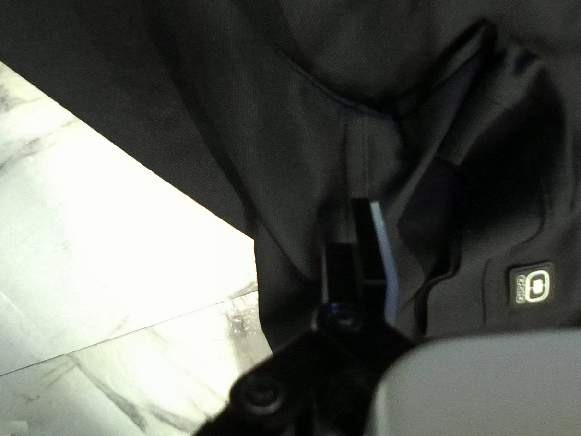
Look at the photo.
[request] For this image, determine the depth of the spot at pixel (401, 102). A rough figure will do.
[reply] Its depth is about 20 cm.
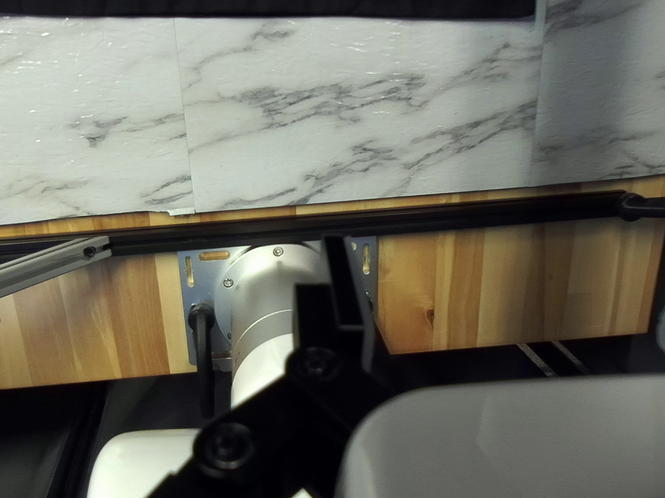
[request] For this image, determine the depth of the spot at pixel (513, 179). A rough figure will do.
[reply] Its depth is about 57 cm.
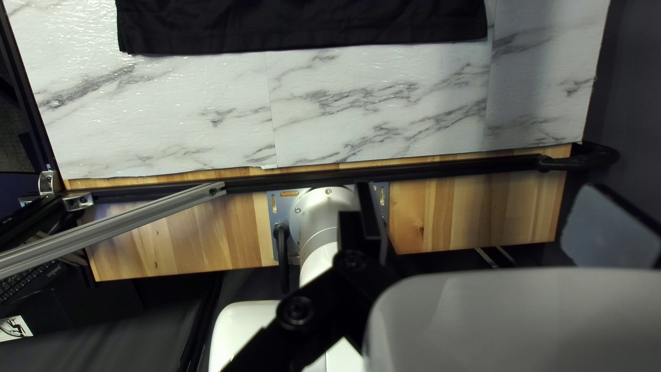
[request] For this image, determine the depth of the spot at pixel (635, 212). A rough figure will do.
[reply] Its depth is about 12 cm.
